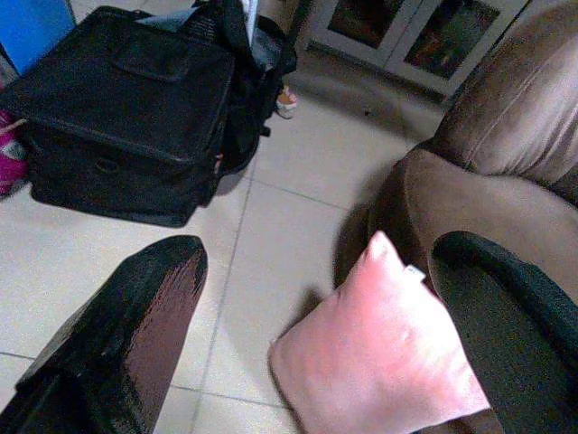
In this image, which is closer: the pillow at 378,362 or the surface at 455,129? the pillow at 378,362
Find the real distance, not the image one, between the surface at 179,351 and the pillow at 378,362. 49.9 cm
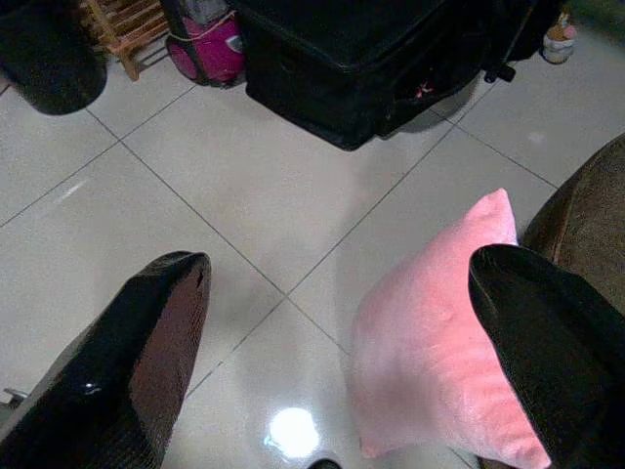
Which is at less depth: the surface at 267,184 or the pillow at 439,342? the pillow at 439,342
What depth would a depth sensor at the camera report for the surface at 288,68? 82.4 cm
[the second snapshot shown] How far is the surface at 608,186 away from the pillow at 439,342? 25.0 cm
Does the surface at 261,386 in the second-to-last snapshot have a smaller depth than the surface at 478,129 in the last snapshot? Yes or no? yes
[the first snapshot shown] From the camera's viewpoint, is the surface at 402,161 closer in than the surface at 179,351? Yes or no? no
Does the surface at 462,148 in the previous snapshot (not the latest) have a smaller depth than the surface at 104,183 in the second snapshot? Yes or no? yes
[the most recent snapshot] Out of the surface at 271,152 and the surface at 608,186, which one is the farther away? the surface at 271,152
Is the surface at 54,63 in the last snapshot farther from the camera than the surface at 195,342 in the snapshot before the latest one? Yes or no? yes
